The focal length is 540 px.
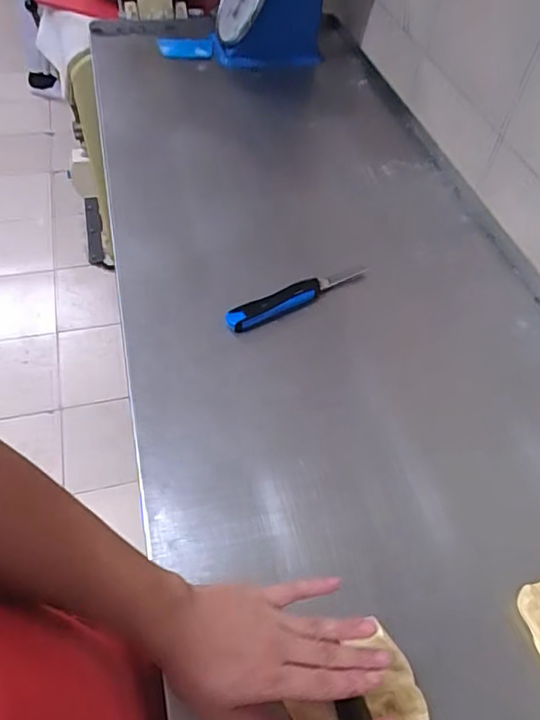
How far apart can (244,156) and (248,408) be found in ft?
1.965

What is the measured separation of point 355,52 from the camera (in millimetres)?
1339

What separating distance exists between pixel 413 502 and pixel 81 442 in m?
1.210

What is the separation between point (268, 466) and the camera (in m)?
0.625

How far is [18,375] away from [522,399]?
1509mm

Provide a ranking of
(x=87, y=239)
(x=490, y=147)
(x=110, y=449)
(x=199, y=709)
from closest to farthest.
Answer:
(x=199, y=709), (x=490, y=147), (x=110, y=449), (x=87, y=239)

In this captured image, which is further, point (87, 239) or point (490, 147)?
point (87, 239)

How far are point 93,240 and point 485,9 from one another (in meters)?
1.557

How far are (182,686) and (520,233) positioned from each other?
806mm

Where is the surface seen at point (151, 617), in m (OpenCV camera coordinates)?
(-0.088, 0.191, 0.398)

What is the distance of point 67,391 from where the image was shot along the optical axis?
1.676m

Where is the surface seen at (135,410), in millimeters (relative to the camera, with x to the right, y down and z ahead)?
(-166, 62, 660)

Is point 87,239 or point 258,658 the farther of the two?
point 87,239

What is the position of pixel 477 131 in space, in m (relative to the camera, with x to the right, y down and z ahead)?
(0.354, -0.390, 0.915)

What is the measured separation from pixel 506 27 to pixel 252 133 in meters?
0.508

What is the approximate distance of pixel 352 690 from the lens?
420 mm

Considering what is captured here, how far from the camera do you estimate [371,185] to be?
1.036m

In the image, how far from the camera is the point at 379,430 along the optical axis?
26.06 inches

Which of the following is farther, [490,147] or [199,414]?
[490,147]

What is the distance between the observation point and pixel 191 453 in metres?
0.628

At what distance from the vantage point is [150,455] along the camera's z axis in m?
0.619

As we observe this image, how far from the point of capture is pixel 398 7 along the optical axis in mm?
1144

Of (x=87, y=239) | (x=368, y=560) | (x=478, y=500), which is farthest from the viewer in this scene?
(x=87, y=239)
